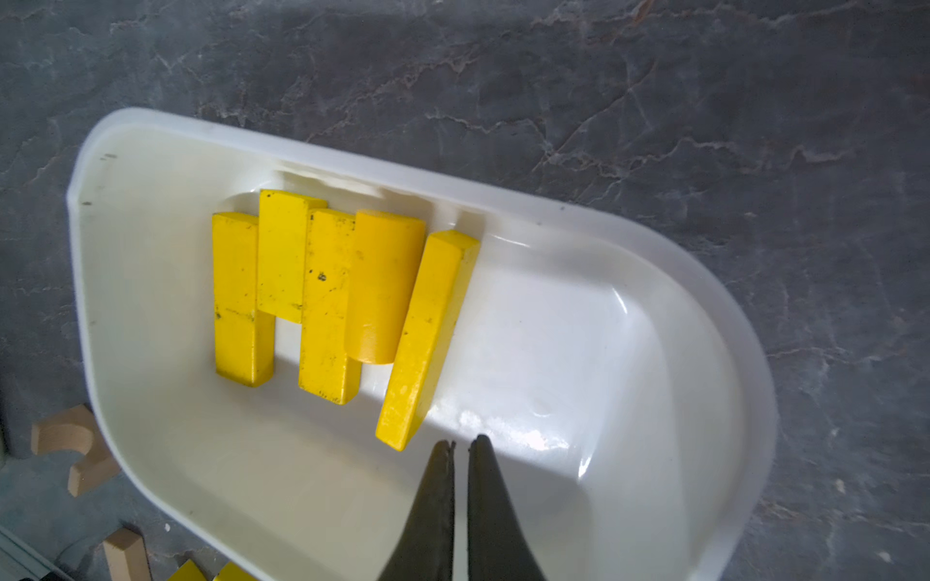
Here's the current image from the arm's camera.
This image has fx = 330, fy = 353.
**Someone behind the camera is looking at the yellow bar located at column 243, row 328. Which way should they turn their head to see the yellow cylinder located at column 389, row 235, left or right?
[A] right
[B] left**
[A]

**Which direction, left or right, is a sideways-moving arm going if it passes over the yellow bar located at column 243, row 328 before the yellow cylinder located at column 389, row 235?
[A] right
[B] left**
[A]

